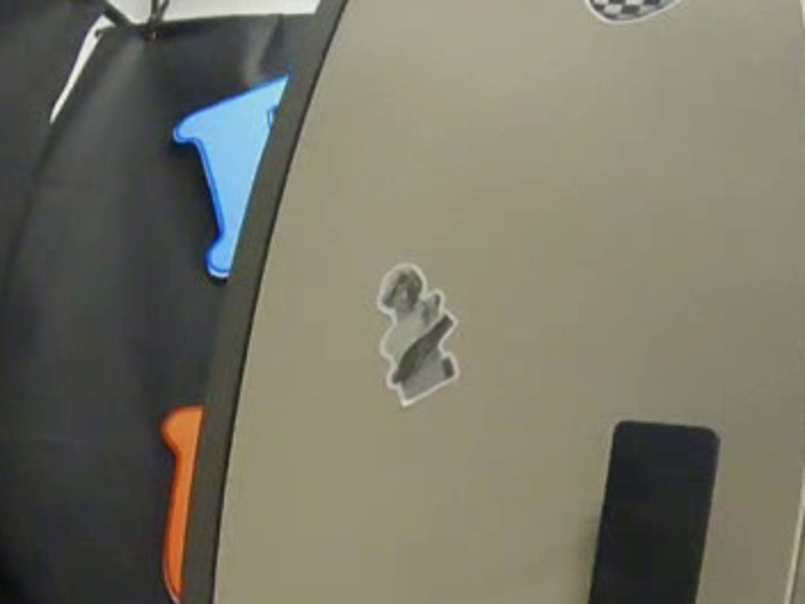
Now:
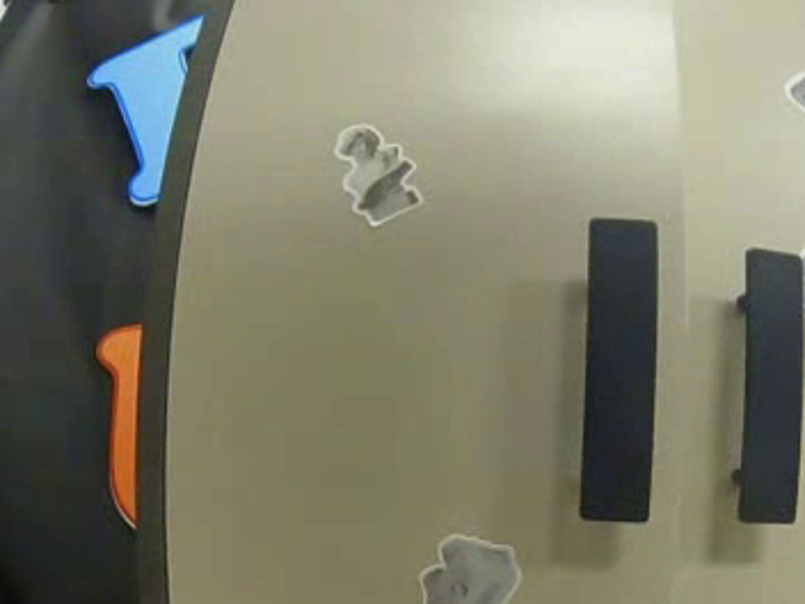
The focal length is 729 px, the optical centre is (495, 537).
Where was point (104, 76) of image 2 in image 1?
[189, 130]
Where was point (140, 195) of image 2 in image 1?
[217, 266]
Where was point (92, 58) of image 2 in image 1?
[180, 107]
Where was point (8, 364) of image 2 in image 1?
[69, 427]
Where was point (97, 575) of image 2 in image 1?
out of view
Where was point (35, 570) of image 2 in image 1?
out of view
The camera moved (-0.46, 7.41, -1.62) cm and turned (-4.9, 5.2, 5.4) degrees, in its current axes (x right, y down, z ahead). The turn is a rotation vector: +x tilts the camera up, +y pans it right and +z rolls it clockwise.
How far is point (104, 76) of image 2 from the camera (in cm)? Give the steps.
In image 1: (189, 130)
Lens distortion: too large to triangulate
Depth ≈ 68.8 cm
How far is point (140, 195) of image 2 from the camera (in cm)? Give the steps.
In image 1: (217, 266)
Lens distortion: too large to triangulate
Depth ≈ 73.6 cm
